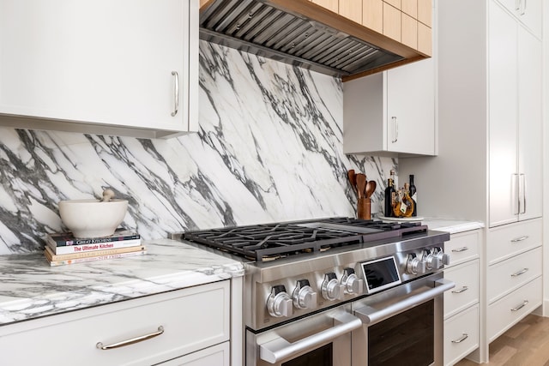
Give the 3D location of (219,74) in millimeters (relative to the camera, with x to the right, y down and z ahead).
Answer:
(-271, -534, 1734)

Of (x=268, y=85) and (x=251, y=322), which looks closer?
(x=251, y=322)

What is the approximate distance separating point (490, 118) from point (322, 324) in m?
1.83

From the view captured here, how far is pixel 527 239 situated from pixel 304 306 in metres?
2.41

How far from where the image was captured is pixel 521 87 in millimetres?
2633

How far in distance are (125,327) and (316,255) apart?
62 centimetres

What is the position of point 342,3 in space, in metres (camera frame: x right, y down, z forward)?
(0.28, -0.73, 1.44)

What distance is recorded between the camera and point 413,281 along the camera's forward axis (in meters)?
1.58

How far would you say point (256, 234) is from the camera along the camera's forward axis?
4.83ft

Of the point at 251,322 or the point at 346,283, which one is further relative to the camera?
the point at 346,283

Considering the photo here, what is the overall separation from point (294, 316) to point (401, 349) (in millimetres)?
707

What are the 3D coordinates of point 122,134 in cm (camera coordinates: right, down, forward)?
(-61, -20, 142)

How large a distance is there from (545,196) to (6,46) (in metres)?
3.60

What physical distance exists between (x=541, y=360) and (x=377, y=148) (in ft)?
5.64

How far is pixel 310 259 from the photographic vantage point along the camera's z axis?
45.2 inches

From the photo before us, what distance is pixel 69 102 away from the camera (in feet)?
3.44

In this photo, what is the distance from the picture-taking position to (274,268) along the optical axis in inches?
40.9

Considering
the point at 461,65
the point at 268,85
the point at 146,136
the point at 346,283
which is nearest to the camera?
the point at 346,283

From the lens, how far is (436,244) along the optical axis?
1.70 metres

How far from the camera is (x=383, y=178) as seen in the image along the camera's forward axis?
262cm

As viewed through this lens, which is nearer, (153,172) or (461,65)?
(153,172)

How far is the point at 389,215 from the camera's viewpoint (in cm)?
239

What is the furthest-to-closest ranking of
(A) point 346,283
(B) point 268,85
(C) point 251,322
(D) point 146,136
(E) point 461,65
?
(E) point 461,65 > (B) point 268,85 > (D) point 146,136 > (A) point 346,283 > (C) point 251,322
